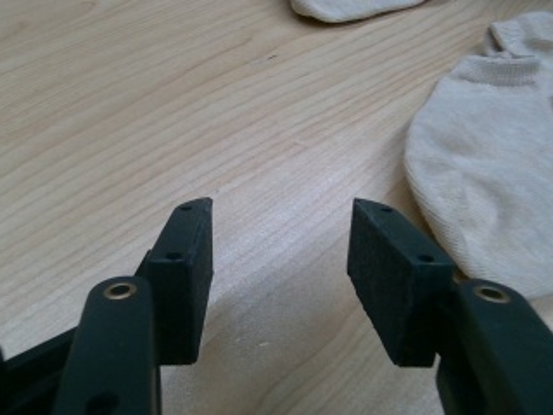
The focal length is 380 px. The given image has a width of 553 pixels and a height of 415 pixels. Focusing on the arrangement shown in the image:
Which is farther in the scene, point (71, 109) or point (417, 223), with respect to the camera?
point (71, 109)

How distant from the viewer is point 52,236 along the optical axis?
0.416ft

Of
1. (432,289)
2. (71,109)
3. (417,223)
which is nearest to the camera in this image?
(432,289)

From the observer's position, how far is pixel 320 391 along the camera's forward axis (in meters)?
0.11

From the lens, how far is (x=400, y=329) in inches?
3.01

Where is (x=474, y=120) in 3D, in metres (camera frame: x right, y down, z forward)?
(0.083, -0.037, 0.165)

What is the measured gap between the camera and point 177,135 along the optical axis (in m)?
0.16

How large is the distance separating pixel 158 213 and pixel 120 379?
95 millimetres

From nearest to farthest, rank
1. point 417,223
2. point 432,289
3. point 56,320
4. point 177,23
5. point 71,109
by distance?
point 432,289 < point 56,320 < point 417,223 < point 71,109 < point 177,23

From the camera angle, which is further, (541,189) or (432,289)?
(541,189)

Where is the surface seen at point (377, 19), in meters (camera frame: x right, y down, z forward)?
(0.059, -0.111, 0.227)

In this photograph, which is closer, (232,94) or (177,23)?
(232,94)

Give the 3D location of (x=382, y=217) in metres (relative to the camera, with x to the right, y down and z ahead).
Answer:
(0.025, 0.002, 0.091)

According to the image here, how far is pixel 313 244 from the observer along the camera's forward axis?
5.29 inches

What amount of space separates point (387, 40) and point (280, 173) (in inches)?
4.62

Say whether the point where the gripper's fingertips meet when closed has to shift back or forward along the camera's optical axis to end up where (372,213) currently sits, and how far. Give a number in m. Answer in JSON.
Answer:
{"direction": "back", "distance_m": 0.022}

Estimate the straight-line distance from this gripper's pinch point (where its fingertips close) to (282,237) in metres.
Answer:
0.02

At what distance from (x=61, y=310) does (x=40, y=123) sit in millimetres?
92

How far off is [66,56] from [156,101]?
0.06 metres

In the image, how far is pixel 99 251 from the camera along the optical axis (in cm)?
12.5

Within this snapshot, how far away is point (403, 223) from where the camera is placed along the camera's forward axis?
0.09 metres

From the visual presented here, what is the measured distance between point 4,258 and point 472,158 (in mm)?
179

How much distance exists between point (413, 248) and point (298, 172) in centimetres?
8.1

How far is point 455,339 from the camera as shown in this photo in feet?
0.22

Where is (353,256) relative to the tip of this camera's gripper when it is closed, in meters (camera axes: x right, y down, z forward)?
(0.021, 0.006, -0.007)

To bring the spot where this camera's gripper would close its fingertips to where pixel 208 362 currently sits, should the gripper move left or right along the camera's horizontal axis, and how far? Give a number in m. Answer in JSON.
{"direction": "left", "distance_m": 0.020}

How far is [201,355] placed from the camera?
0.11 meters
